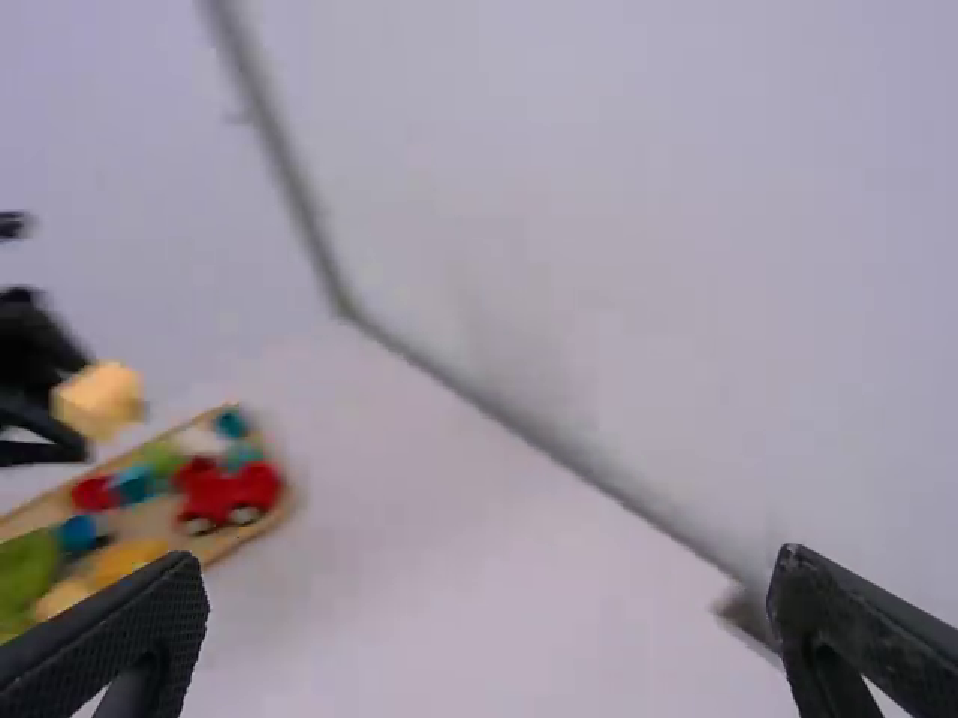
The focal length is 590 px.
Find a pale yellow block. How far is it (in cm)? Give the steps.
Location: (98, 400)
Edge pixels: (82, 371), (116, 429)
Apparent size = √((116 − 82)² + (429 − 371)²) = 67 px
True size ≈ 3.7 cm
Distance from the camera = focal length × true size / apparent size = 590 × 3.7 / 67 = 32.6 cm
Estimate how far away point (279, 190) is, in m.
0.852
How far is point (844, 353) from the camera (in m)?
0.261
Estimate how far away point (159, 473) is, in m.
0.637
